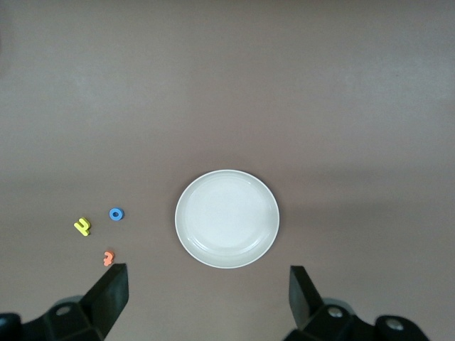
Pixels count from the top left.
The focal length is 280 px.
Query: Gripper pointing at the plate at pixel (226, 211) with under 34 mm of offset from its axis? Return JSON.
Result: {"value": false}
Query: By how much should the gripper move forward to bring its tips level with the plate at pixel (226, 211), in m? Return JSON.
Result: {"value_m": 0.372}
